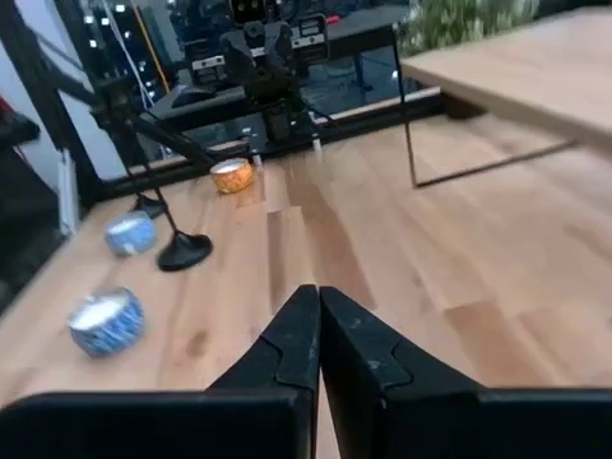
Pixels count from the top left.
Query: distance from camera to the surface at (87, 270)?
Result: The surface at (87, 270) sits 50.8 cm from the camera.
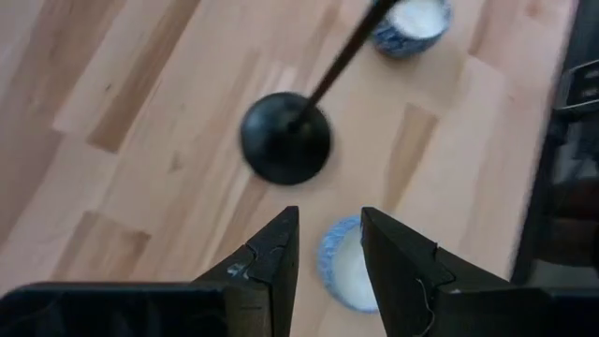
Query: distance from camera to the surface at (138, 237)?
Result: The surface at (138, 237) sits 20.6 cm from the camera.
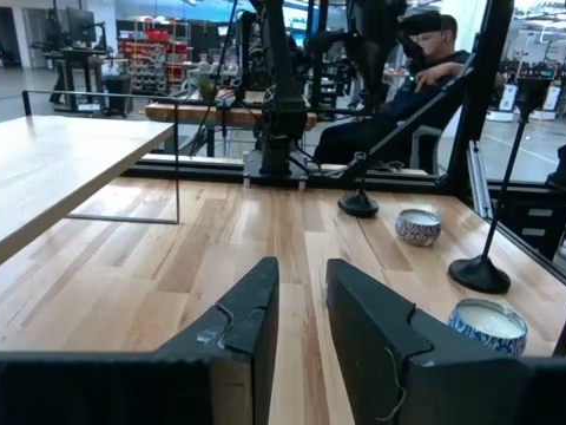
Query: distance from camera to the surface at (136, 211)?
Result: The surface at (136, 211) sits 58.0 cm from the camera.
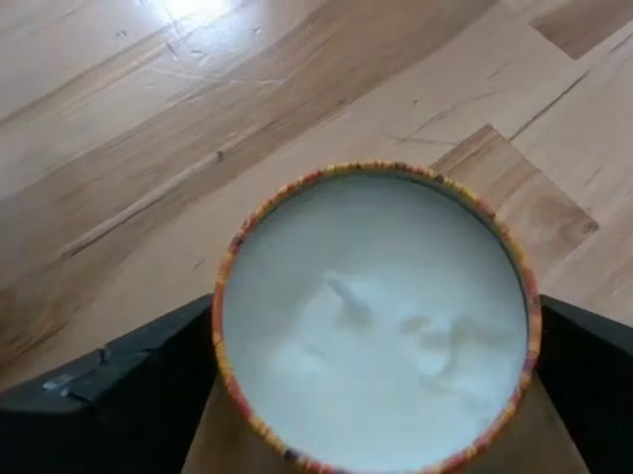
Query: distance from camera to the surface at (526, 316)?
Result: The surface at (526, 316) sits 8.2 cm from the camera.
